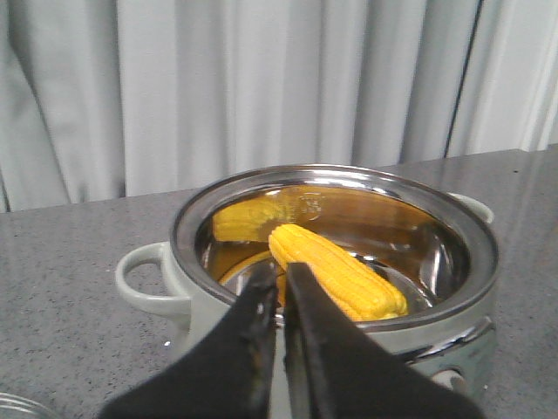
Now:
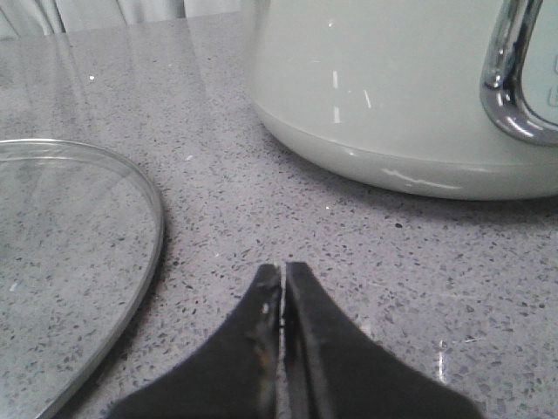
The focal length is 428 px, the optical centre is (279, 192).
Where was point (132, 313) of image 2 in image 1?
out of view
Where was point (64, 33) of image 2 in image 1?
[8, 212]
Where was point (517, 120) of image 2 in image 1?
out of view
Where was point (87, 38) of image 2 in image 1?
[31, 221]
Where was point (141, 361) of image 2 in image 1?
out of view
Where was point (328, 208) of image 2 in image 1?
out of view
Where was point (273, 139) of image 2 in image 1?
hidden
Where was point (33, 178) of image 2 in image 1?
out of view
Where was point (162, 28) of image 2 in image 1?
[103, 209]
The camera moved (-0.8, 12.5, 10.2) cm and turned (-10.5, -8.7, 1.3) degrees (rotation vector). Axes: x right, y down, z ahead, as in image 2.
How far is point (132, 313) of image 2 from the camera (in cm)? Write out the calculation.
In image 1: out of view, so can't triangulate
Depth ~ 17.8 cm
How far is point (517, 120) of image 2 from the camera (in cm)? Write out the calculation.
In image 1: out of view, so can't triangulate
Depth ~ 15.9 cm
